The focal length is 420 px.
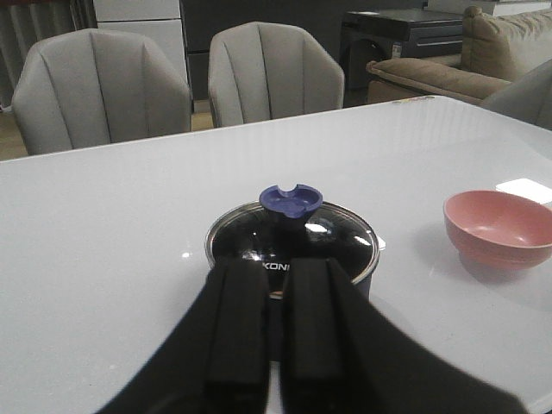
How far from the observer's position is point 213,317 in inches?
3.43

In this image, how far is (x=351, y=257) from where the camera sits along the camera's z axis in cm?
39.6

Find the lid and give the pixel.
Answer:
[336,237]

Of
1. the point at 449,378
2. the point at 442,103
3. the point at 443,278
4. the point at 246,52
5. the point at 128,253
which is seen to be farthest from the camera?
the point at 246,52

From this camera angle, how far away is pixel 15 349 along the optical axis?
41.7 cm

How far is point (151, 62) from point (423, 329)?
1137 millimetres

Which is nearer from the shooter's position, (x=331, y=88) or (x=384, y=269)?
(x=384, y=269)

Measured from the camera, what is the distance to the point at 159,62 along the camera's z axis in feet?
4.245

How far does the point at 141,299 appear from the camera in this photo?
0.477 metres

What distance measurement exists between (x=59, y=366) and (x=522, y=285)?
1.626 ft

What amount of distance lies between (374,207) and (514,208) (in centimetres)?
18.6

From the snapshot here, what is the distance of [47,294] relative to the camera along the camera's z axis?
48.7cm

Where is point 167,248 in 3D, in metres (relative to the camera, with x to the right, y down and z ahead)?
(-0.144, 0.081, 0.561)

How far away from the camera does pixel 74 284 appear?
50.2 cm

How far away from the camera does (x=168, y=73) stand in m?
1.288

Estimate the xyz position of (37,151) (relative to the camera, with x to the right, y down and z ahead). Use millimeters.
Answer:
(-661, -101, 1178)

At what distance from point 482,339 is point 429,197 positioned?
0.290m

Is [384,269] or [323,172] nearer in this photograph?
[384,269]
